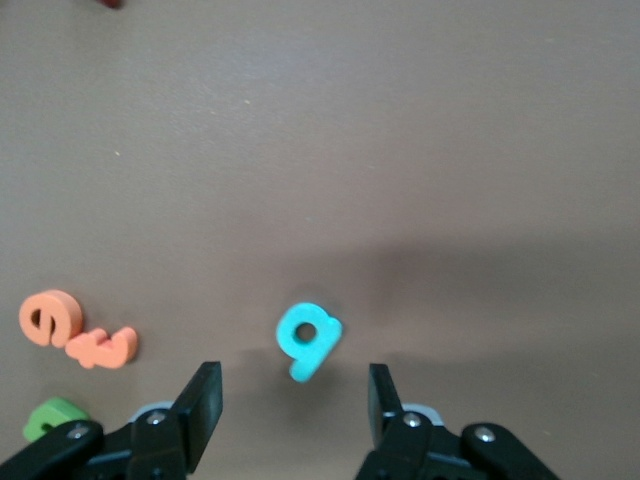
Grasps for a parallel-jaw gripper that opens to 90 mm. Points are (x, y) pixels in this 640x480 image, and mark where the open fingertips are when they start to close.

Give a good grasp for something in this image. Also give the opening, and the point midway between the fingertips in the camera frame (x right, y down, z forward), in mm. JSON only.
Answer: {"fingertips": [[259, 308], [346, 365]], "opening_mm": 47, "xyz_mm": [-9, 43, 174]}

